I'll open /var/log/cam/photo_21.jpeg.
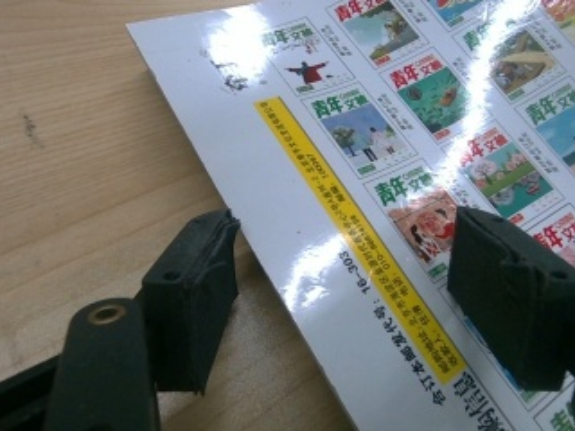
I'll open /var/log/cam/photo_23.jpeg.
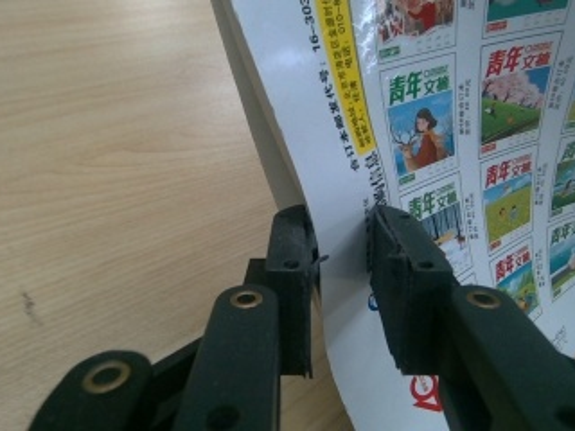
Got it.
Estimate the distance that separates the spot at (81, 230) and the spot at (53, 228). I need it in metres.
about 0.011 meters
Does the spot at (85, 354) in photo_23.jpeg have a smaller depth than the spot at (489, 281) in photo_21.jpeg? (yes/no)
no
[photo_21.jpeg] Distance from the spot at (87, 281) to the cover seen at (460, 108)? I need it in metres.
about 0.134 meters
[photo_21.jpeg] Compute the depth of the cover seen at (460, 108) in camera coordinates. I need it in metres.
about 0.138 meters
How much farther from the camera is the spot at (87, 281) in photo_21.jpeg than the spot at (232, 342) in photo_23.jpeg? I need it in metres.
0.050 meters
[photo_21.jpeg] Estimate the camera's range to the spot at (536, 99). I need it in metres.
about 0.148 meters
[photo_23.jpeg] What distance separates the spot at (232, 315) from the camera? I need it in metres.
about 0.067 meters
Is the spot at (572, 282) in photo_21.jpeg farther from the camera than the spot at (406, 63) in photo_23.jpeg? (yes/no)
no
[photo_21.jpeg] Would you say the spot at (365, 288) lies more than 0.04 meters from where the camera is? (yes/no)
yes
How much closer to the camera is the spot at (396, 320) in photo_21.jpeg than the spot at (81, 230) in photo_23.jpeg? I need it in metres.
0.080 meters
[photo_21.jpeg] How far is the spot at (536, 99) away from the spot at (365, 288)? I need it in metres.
about 0.114 meters
